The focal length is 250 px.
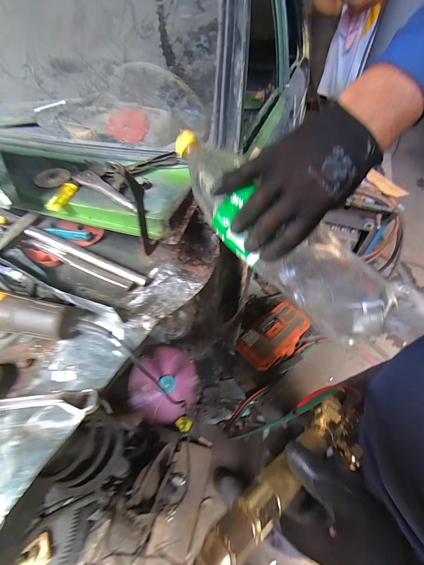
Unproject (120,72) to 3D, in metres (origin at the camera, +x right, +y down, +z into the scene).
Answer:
(-0.193, -0.443, 0.519)

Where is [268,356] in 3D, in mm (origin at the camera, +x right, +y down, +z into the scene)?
(274, 362, 1200)

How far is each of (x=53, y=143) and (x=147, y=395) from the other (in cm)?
103.3

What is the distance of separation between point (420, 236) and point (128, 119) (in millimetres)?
2420

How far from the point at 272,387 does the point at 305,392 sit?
15.9 cm

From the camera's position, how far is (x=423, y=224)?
214.1 cm

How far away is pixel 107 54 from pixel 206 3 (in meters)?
0.241

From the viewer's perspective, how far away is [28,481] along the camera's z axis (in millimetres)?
253

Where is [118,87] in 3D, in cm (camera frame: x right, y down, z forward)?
(-19.8, -41.5, 52.3)

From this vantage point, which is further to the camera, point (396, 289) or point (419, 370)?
point (396, 289)

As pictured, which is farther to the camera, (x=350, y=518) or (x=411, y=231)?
(x=411, y=231)

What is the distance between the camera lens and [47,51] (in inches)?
21.40

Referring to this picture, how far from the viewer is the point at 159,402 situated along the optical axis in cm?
114.3

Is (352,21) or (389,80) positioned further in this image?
(352,21)

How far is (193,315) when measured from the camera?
1.857 feet

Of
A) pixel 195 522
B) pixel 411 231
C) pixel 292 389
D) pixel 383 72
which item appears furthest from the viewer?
pixel 411 231

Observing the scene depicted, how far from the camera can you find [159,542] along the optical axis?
0.938 metres

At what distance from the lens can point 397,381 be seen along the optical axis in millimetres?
330

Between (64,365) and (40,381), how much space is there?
0.032m

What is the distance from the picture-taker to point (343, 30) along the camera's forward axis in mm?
1673

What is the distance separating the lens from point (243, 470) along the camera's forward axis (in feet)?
3.589

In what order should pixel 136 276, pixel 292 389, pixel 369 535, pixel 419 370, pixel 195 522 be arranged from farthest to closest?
pixel 292 389
pixel 195 522
pixel 136 276
pixel 419 370
pixel 369 535

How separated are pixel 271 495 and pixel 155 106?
0.662m
